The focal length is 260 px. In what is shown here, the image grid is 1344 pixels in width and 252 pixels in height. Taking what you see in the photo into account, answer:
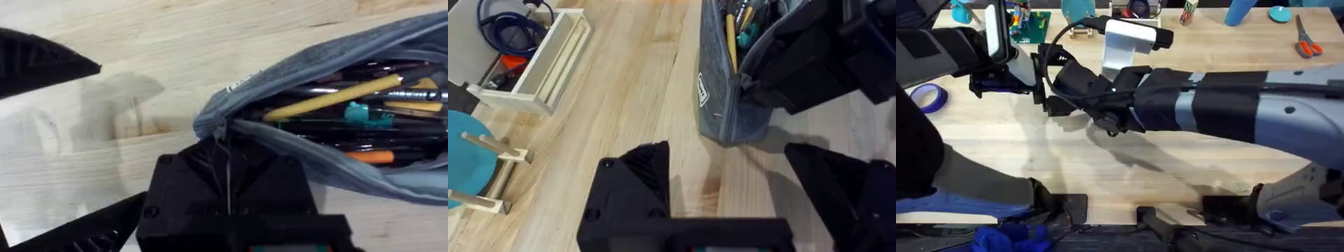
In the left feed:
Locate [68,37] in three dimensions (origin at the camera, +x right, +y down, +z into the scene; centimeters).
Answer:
(-19.6, -10.6, 31.7)

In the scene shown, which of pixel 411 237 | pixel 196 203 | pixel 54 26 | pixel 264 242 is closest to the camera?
pixel 264 242

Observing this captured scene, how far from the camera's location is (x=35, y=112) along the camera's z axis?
0.314 meters

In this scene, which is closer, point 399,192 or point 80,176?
point 399,192

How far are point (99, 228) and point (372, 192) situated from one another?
20.9cm

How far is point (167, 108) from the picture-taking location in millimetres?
284

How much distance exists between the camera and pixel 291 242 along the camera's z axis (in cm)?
9.6

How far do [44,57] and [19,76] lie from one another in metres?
0.019

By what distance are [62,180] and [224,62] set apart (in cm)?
23.3

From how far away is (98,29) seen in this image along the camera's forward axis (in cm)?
31.0

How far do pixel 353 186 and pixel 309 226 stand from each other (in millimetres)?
136

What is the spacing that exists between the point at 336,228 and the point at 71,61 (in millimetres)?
184

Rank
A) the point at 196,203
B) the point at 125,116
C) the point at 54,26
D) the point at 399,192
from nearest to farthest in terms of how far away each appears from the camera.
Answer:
the point at 196,203 → the point at 399,192 → the point at 125,116 → the point at 54,26

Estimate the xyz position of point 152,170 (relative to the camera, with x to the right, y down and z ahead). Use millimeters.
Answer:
(-81, 52, 279)

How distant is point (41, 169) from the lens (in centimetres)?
30.4

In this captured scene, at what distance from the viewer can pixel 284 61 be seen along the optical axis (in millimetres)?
201

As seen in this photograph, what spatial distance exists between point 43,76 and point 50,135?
175mm

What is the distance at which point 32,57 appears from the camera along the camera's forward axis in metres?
0.161

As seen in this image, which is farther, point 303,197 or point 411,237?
point 411,237

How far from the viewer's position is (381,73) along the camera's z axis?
0.211 meters

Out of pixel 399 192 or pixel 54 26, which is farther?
pixel 54 26

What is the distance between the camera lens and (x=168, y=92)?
0.286m

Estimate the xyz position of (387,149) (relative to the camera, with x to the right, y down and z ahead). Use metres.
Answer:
(0.134, 0.023, 0.214)
